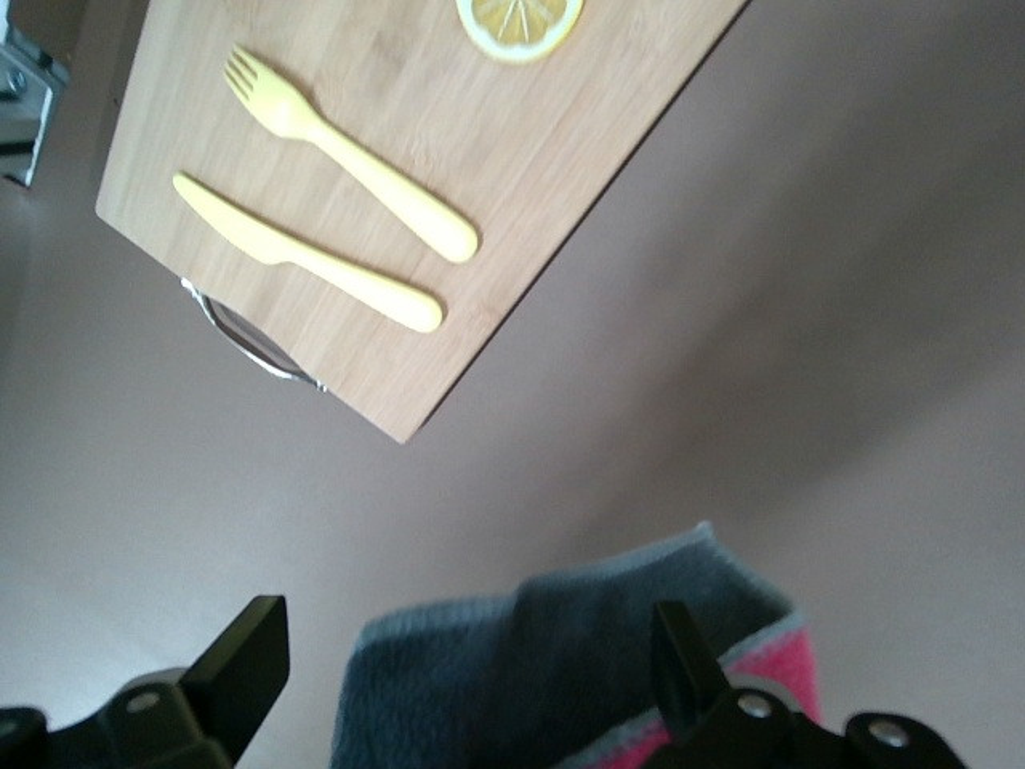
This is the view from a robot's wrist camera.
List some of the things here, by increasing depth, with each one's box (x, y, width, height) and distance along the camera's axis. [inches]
- gray and pink cloth: [332, 524, 486, 245], 7.1 in
- wooden cutting board: [96, 0, 647, 442], 11.9 in
- yellow fork: [224, 46, 255, 217], 12.5 in
- yellow knife: [173, 171, 271, 162], 13.7 in

